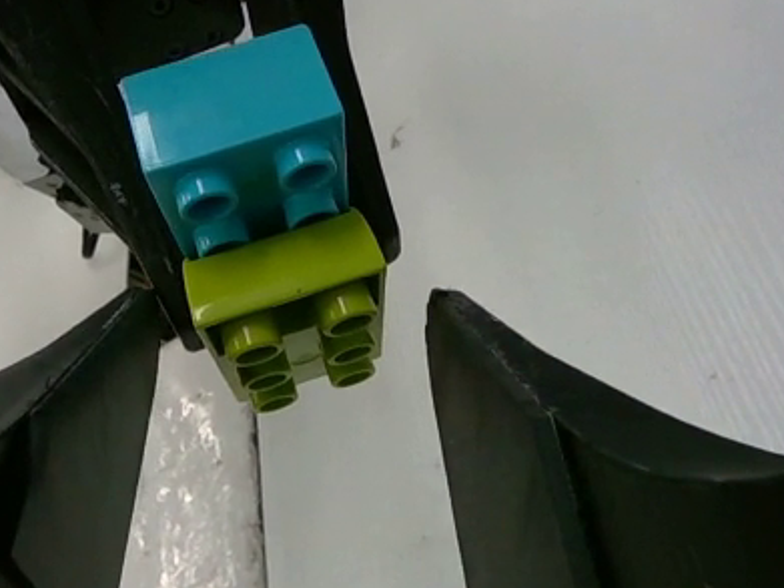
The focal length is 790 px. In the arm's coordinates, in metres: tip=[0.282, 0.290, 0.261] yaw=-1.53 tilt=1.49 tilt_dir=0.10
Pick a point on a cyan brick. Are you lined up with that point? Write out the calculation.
Cyan brick: pixel (241, 125)
Where the gripper would land if lowered straight down: (290, 304)
Gap right in the image ≈ 0.020 m, ignoring height (the point only appears left of the landing spot because of the viewpoint)
Gap up in the image ≈ 0.008 m
Image right, in the arm's axes = (cos(yaw), sin(yaw)) = (cos(-1.53), sin(-1.53)) = (0.041, -0.999)
Image up, in the arm's axes = (-sin(yaw), cos(yaw)) = (0.999, 0.041)
Move = gap right · image right + gap up · image up = 0.020 · (0.041, -0.999) + 0.008 · (0.999, 0.041) = (0.009, -0.020) m
New position = tip + move = (0.282, 0.290) + (0.009, -0.020) = (0.291, 0.270) m
Distance to move = √(0.009² + (-0.020)²) = 0.022 m
Lined up (within 0.02 m)? 0.022 ≥ 0.02, so no
